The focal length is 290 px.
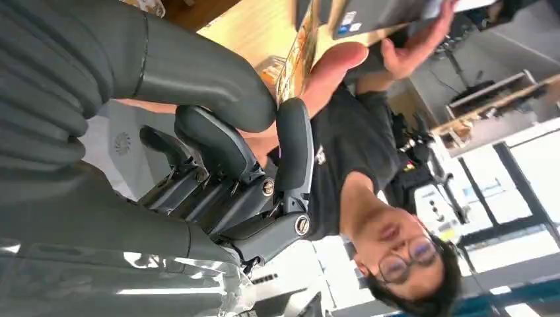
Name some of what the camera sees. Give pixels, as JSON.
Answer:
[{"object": "card", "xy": [298, 57]}]

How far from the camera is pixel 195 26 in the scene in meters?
0.186

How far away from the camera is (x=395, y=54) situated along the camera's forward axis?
1.971 feet
